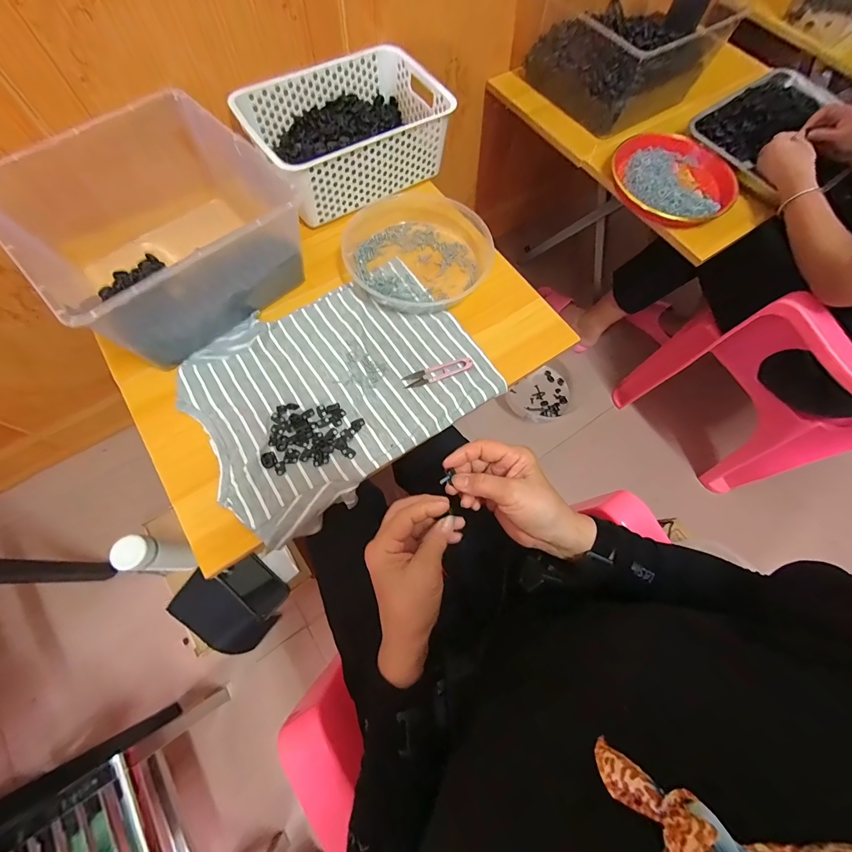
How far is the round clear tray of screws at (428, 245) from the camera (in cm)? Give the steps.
Endpoints: (341, 252), (495, 252)
Physical size ≈ 24.6 cm
Apparent size = 495 - 341 = 154 px
Focal length ≈ 380 px
Distance = focal length · physical size / apparent size = 380 · 24.6 / 154 = 60.7 cm
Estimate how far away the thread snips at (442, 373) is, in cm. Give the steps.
Endpoints: (403, 383), (473, 362)
Physical size ≈ 10.3 cm
Apparent size = √((473 - 403)² + (383 - 362)²) = 73 px
Distance = focal length · physical size / apparent size = 380 · 10.3 / 73 = 53.6 cm
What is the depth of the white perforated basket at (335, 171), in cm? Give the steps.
Endpoints: (271, 162), (445, 87)
Physical size ≈ 31.5 cm
Apparent size = √((445 - 271)² + (162 - 87)²) = 189 px
Distance = focal length · physical size / apparent size = 380 · 31.5 / 189 = 63.3 cm
